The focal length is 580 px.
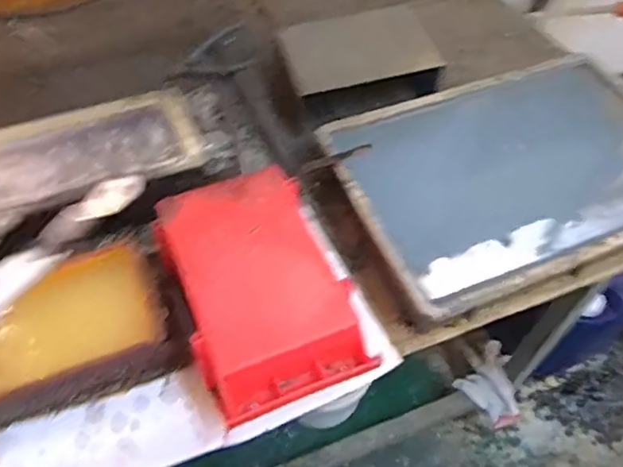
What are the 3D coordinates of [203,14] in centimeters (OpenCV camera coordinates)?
(-17.5, -35.4, 93.8)

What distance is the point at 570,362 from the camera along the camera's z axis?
4.789 feet

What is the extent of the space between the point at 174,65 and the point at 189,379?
0.51 metres

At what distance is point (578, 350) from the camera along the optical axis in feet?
4.58

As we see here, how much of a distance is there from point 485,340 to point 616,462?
1.403 ft

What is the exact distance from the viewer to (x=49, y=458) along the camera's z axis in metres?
0.55

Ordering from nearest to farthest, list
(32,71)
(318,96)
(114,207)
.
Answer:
1. (114,207)
2. (318,96)
3. (32,71)

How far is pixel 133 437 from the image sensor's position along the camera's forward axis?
562 millimetres

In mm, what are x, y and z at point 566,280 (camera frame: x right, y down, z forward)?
(305, 57, 699)

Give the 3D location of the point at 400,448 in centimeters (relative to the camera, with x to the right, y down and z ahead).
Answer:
(20.8, 49.9, 135.3)

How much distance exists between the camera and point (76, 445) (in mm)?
559

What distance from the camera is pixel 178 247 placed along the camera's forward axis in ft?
1.84

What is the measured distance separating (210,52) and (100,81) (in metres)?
0.17

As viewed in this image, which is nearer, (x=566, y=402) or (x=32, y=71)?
(x=32, y=71)

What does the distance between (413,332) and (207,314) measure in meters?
0.25

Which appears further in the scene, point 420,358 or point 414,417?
point 420,358

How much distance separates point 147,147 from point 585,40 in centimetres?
150.0

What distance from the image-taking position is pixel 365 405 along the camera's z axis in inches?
57.48

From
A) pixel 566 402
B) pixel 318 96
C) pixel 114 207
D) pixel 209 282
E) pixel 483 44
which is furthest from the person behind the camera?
pixel 566 402

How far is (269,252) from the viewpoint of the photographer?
57.2cm

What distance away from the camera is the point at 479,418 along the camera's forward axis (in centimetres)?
138.6

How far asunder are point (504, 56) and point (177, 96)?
56.2 cm

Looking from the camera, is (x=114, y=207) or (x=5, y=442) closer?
(x=114, y=207)
